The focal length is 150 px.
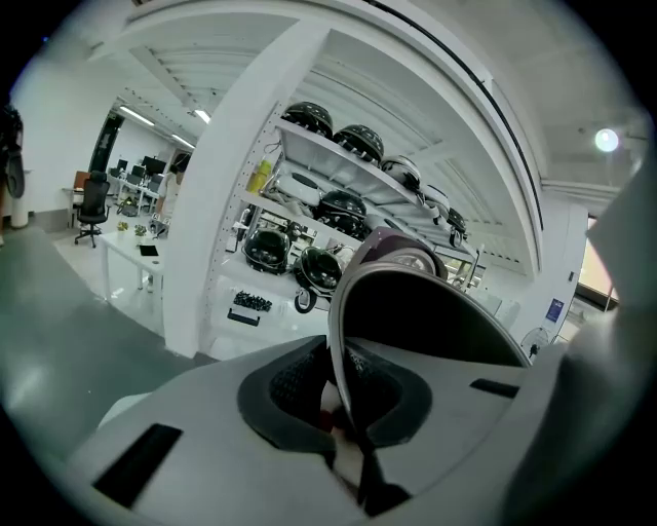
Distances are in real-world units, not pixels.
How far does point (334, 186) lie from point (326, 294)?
94.7cm

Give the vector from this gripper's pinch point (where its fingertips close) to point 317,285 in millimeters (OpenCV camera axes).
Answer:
(-70, 95, 865)

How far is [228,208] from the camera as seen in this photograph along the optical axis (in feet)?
2.251

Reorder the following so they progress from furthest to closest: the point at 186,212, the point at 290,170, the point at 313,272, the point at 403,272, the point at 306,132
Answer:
the point at 290,170 > the point at 313,272 > the point at 306,132 > the point at 186,212 > the point at 403,272

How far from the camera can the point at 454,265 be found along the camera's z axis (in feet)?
15.221

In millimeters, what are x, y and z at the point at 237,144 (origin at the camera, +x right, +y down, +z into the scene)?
(-407, -533, 546)

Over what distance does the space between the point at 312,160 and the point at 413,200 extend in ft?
2.490

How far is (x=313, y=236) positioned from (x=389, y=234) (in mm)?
5727

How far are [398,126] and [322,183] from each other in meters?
1.211

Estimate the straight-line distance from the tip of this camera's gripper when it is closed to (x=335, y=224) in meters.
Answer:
0.763

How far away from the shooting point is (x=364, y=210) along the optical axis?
92.5 centimetres

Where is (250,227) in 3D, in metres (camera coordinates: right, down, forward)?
(-0.663, -0.297, 1.252)

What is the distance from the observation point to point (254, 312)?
77.2cm

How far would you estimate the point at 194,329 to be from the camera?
29.17 inches

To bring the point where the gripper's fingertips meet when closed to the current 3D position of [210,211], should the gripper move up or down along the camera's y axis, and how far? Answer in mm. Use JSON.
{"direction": "up", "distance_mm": 293}

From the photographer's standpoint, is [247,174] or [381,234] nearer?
[381,234]

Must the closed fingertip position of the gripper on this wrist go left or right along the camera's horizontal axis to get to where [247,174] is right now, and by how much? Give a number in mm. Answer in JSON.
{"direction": "left", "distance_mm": 403}

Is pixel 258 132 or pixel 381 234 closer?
pixel 381 234

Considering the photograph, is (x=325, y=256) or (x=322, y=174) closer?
(x=325, y=256)

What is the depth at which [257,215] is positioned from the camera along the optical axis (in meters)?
1.237

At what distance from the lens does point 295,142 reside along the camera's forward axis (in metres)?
0.772

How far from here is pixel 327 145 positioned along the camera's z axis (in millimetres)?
695

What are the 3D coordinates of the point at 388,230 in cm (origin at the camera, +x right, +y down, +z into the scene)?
(9.6, -4.9, 23.2)

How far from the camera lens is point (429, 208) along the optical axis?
0.851 meters

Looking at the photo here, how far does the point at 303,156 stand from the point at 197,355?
1.626 m

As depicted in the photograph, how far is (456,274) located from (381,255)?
5.919m

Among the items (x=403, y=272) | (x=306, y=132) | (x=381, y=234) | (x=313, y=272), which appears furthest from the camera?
(x=313, y=272)
